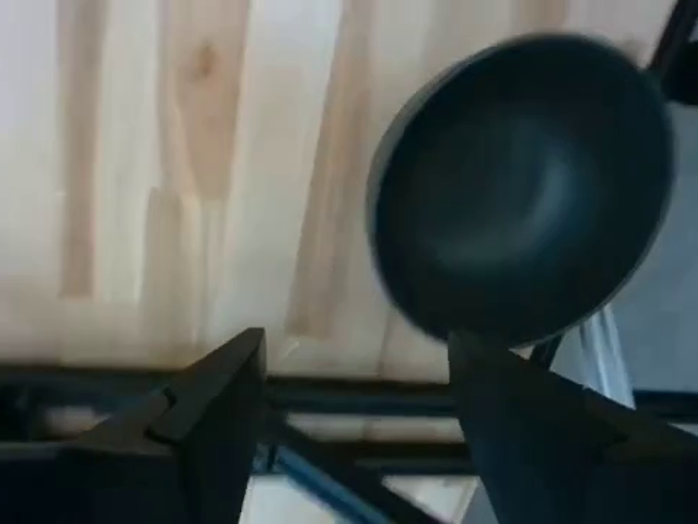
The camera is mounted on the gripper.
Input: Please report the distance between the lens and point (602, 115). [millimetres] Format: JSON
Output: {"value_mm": 234}
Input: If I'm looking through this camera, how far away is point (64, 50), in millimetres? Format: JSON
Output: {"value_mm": 213}
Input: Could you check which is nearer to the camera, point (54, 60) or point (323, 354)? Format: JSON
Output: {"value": "point (54, 60)"}
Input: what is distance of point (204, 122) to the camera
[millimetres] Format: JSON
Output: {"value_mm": 242}
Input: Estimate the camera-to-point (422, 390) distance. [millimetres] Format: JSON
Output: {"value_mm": 339}
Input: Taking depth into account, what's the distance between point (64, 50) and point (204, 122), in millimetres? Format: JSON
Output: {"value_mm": 71}
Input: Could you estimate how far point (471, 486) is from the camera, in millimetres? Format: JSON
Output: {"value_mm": 388}
